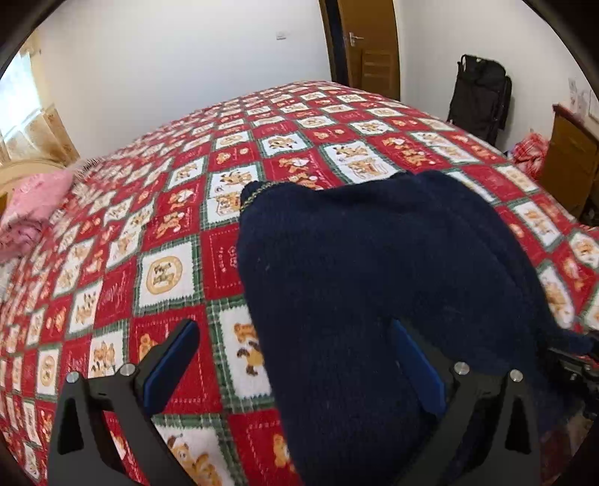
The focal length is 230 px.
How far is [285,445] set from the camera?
11.1 cm

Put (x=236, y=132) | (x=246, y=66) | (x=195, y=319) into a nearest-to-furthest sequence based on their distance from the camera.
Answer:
(x=195, y=319)
(x=236, y=132)
(x=246, y=66)

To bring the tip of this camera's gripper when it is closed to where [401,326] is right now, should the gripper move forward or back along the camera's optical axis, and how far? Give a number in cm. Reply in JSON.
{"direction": "back", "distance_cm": 4.0}

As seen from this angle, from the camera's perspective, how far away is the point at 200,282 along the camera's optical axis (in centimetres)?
21.2

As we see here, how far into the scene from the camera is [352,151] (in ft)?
1.15

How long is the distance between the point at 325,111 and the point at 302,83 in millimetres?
630

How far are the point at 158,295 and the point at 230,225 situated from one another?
117 millimetres

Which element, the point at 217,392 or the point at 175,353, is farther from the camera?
the point at 217,392

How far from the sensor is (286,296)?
121 mm

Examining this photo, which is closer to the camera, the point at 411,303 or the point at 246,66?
the point at 411,303

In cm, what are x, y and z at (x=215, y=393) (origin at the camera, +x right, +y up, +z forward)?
(-5.7, -10.2, 14.0)

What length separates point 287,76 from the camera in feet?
5.51

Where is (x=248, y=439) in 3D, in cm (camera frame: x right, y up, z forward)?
(-3.0, -12.4, 11.6)

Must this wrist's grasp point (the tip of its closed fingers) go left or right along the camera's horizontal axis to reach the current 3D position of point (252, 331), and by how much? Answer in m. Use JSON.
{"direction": "left", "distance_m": 0.031}

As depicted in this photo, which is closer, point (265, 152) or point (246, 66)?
point (265, 152)

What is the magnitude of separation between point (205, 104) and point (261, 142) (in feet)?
5.68

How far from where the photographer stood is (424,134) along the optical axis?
37.2 centimetres

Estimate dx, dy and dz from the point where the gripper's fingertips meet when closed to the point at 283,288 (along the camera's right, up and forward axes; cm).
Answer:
(-0.5, 1.7, -0.6)

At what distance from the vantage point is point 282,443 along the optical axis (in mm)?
112

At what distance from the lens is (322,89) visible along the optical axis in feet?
2.33

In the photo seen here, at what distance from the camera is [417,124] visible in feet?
1.36

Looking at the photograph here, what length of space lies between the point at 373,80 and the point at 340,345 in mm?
2367

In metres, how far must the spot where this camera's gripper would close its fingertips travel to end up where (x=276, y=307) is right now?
0.01

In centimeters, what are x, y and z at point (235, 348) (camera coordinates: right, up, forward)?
(-4.5, -7.2, 16.3)

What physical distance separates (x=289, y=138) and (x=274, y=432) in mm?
466

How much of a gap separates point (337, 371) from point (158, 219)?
34.0 centimetres

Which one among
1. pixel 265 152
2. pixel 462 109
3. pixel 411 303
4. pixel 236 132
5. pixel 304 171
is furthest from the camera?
pixel 462 109
